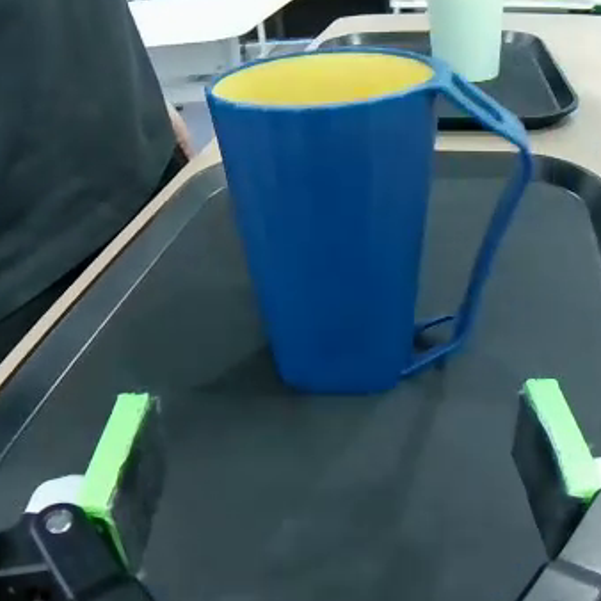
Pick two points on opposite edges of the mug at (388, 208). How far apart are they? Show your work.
Physical size: about 12.5 cm
Edge pixels: (349, 49), (428, 365)
Size in the image = sqrt((428 - 349)^2 + (365 - 49)^2) = 326 px
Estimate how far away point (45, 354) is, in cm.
25.7
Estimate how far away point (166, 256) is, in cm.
33.5
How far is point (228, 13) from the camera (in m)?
1.208
